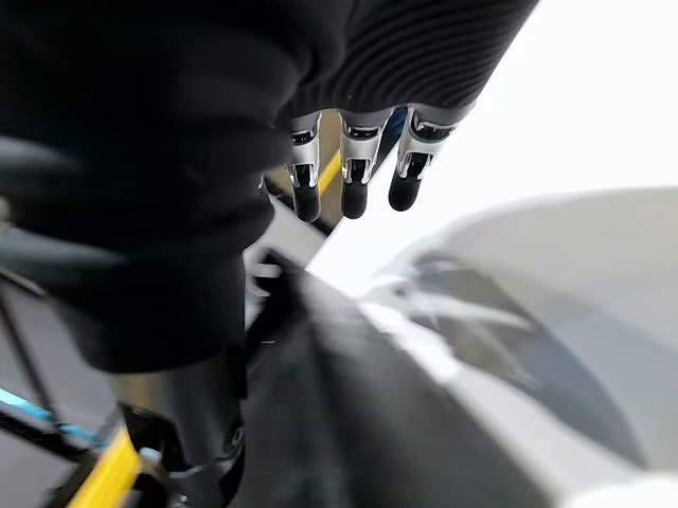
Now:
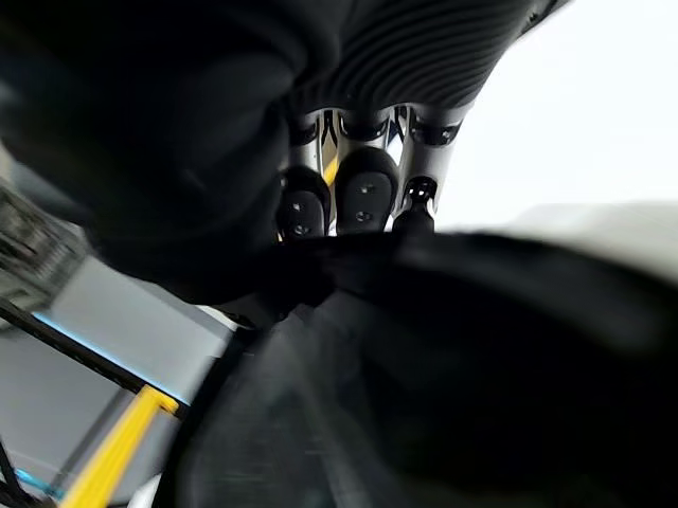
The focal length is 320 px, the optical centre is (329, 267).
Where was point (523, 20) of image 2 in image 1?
on the gripper
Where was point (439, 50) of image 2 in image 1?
on the gripper
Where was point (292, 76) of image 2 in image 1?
on the gripper
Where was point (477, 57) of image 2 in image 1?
on the gripper
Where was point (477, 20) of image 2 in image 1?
on the gripper
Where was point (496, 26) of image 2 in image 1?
on the gripper
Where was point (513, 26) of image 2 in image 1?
on the gripper
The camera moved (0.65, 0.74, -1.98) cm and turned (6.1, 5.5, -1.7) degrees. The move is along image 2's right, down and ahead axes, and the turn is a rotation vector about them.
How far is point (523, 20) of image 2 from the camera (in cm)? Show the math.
In image 1: it moves with the camera, so can't triangulate
Estimated depth ~ 6.6 cm
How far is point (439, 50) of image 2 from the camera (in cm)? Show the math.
In image 1: it moves with the camera, so can't triangulate
Estimated depth ~ 6.4 cm
